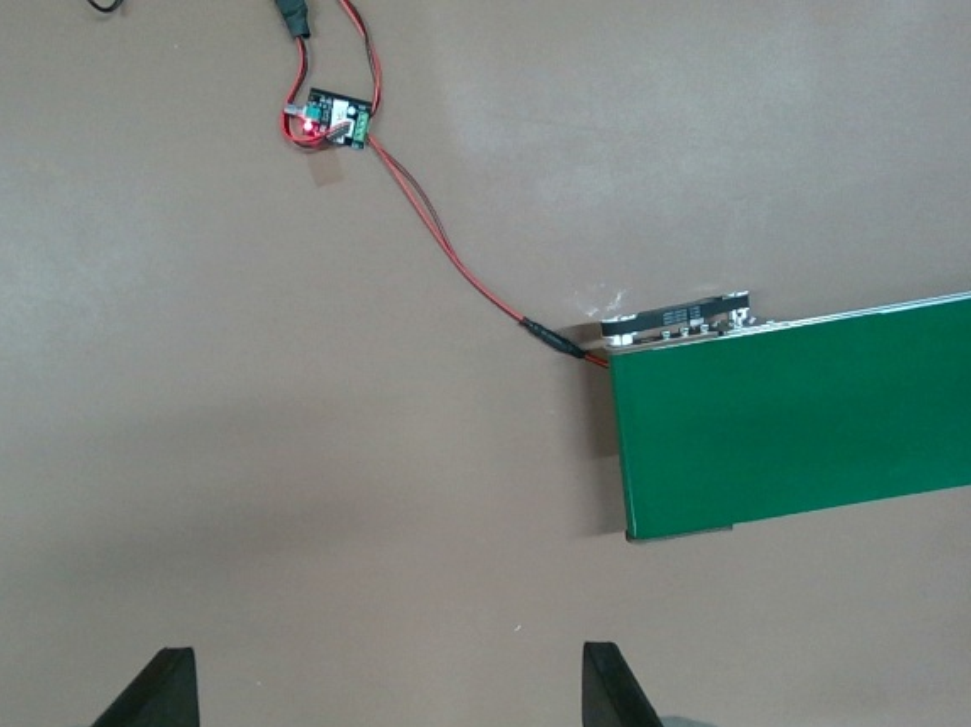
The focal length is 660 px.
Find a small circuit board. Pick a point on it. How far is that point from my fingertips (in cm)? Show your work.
Where the fingertips would meet: pixel (393, 660), depth ~ 16.4 cm
Small circuit board: pixel (330, 110), depth ~ 50.3 cm
Ahead = object depth - fingertip depth = 50.3 - 16.4 = 33.9 cm
Right of the fingertips ~ -7.0 cm
Down from the fingertips ~ -29.6 cm
Straight-line distance = sqrt(ahead**2 + right**2 + down**2) = sqrt(33.9**2 + (-7.0)**2 + (-29.6)**2) = 45.5 cm
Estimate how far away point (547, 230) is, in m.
0.530
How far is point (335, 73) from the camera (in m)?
0.503
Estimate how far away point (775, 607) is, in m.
0.606
